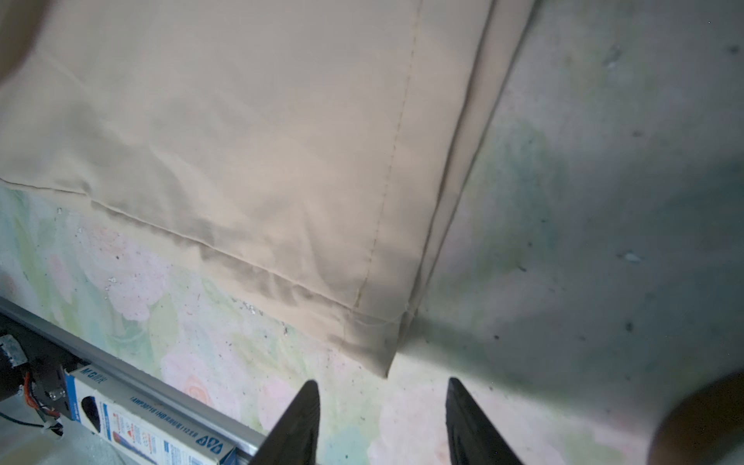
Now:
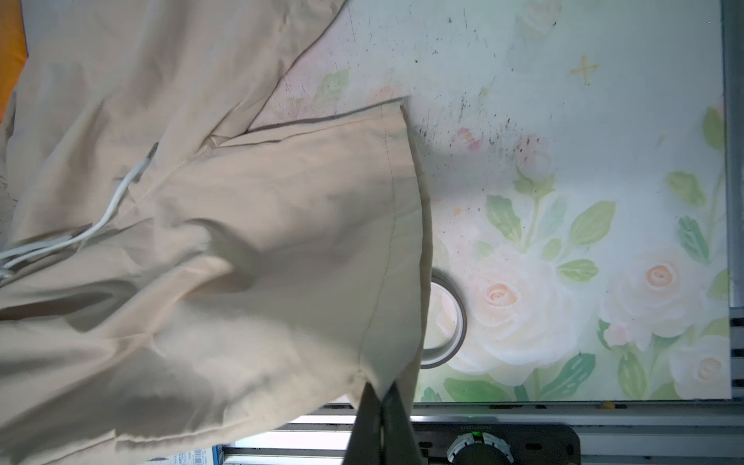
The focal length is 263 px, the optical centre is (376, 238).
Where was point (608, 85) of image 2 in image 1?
out of view
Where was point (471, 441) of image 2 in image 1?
moved
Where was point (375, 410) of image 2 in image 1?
on the gripper
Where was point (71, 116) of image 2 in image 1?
out of view
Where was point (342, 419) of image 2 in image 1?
out of view
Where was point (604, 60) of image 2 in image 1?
out of view
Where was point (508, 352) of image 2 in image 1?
out of view
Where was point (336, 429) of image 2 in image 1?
out of view
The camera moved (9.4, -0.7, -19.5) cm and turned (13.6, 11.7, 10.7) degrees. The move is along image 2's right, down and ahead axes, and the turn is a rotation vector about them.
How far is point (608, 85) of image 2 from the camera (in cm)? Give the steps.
Match in image 1: out of view, so can't triangulate
Depth by eye ≈ 25.1 cm
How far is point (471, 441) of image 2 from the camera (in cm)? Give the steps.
Match in image 1: it moved, so can't triangulate
Depth by eye ≈ 26.6 cm
